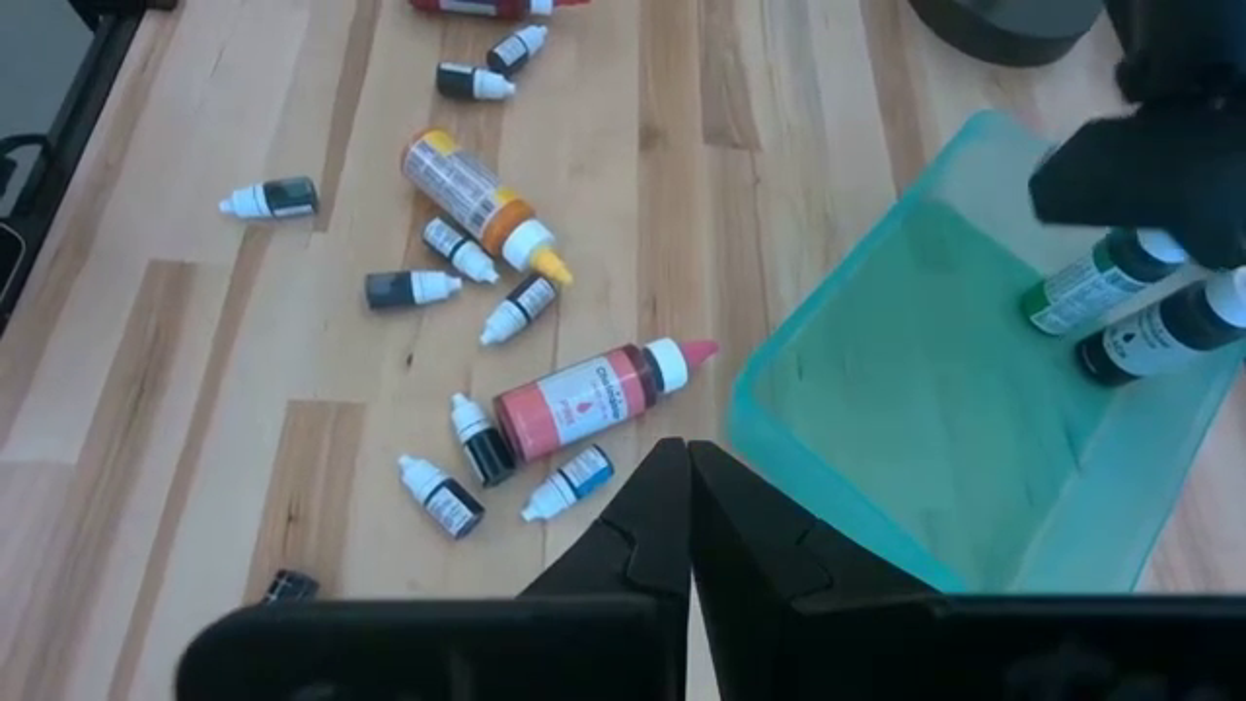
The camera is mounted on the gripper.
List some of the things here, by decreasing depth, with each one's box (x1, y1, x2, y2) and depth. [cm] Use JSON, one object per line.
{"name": "small dropper bottle", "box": [487, 25, 549, 78], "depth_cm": 40.6}
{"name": "small dropper bottle", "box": [436, 62, 516, 101], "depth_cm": 39.3}
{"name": "teal plastic bin", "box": [728, 113, 1244, 592], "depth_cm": 36.4}
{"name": "small dropper bottle", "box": [422, 218, 500, 284], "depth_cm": 34.8}
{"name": "small dropper bottle", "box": [218, 177, 319, 220], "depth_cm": 34.6}
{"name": "orange bottle", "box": [401, 129, 572, 284], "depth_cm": 33.9}
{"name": "small dropper bottle", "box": [481, 275, 557, 347], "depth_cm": 33.9}
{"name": "small dropper bottle", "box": [364, 271, 461, 312], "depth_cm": 33.2}
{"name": "black bottle", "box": [1075, 269, 1246, 387], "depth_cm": 31.3}
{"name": "small dropper bottle", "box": [522, 444, 615, 522], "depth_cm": 30.6}
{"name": "small dropper bottle", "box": [452, 393, 516, 489], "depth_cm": 30.5}
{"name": "pink bottle", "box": [495, 339, 718, 461], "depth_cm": 29.8}
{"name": "small dropper bottle", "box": [399, 456, 485, 539], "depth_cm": 29.3}

